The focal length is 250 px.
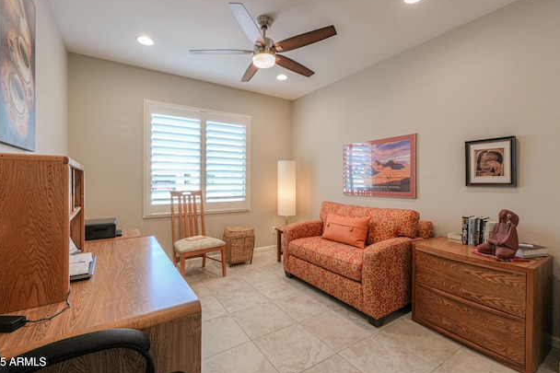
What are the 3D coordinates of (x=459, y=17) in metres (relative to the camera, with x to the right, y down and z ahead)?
(1.64, -1.55, 2.27)

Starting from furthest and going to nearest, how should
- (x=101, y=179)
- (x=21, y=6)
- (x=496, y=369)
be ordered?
(x=101, y=179)
(x=496, y=369)
(x=21, y=6)

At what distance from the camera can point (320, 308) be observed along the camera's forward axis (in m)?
2.52

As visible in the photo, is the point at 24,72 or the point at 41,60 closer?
the point at 24,72

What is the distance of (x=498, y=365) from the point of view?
1.78m

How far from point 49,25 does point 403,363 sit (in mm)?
3865

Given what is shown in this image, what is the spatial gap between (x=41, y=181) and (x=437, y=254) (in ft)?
8.62

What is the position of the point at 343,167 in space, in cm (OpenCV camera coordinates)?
(93, -29, 369)

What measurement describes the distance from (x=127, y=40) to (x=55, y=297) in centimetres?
273

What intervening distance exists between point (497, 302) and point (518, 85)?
1760 mm

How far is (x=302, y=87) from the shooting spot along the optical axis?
4.02 metres

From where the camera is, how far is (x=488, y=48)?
2.25 meters

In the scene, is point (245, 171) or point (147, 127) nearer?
point (147, 127)

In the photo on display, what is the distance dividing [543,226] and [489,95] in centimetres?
118

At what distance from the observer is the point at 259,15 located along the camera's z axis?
2.24 metres

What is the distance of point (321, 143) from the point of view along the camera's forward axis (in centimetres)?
408

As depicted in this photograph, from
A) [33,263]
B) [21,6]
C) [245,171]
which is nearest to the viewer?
[33,263]

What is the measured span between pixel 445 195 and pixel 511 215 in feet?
2.46

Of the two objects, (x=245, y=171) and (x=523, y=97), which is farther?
(x=245, y=171)

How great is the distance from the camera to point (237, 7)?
1722 millimetres

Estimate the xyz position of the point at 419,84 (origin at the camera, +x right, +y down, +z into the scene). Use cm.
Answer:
(155, -114, 276)

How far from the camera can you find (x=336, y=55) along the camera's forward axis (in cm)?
298

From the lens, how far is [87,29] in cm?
243
